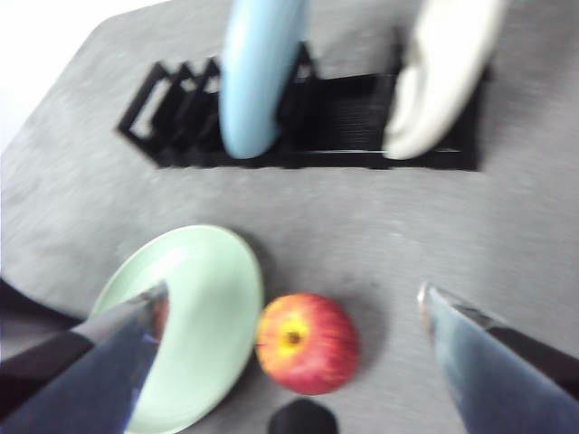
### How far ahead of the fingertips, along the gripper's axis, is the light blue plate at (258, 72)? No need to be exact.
22 centimetres

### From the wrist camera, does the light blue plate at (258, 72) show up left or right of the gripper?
Left

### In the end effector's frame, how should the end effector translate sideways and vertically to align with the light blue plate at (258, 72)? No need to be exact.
Left 3 centimetres and up 6 centimetres

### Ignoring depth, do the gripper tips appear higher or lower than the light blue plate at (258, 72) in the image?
Lower

